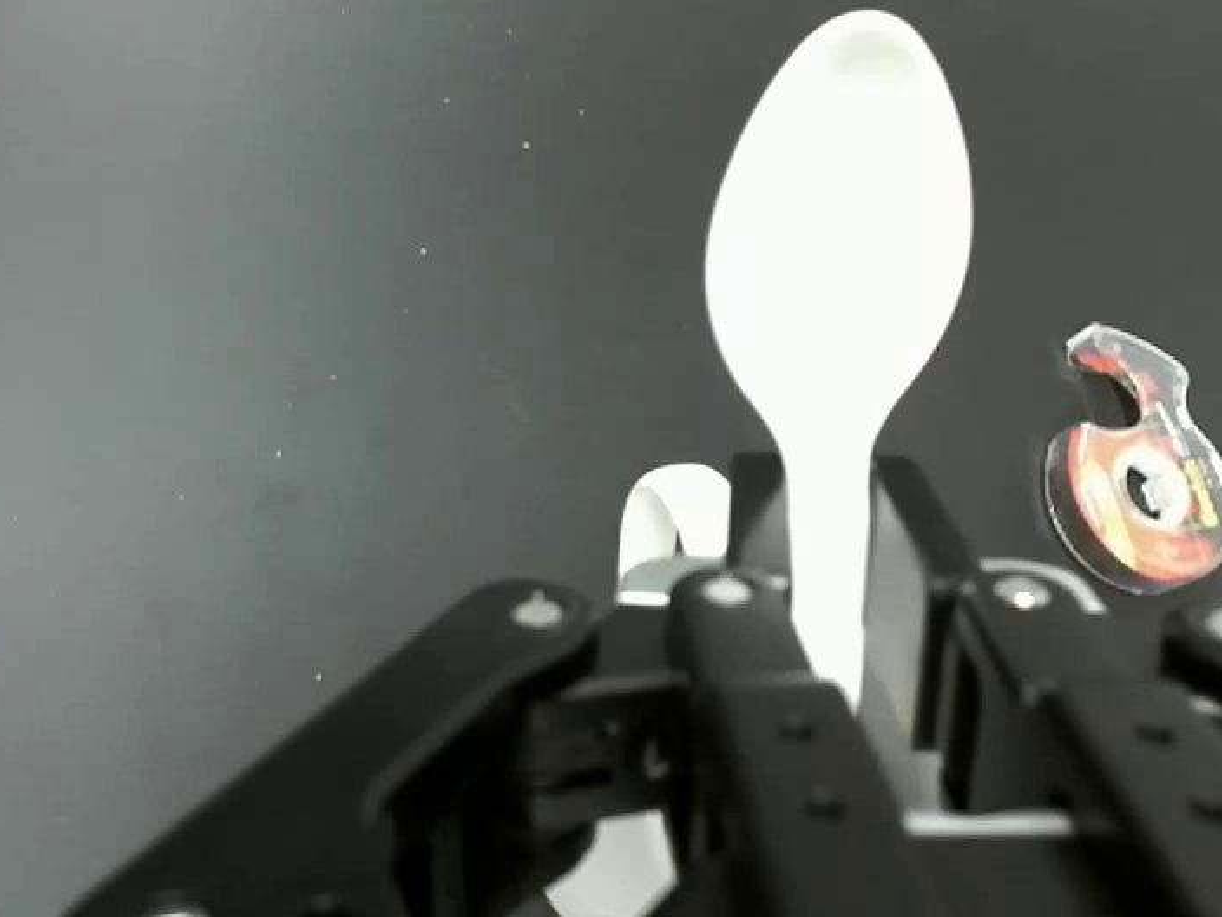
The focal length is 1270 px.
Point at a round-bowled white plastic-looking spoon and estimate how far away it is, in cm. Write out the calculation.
Location: (839, 238)
Opposite edges: (710, 319), (919, 372)
Size in pixels = √((919 − 710)² + (372 − 319)²) = 216 px
Real size ≈ 2.9 cm
Depth = focal length × real size / size in pixels = 1270 × 2.9 / 216 = 17.1 cm
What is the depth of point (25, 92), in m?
0.385
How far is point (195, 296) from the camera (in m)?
0.379
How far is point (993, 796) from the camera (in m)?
0.116
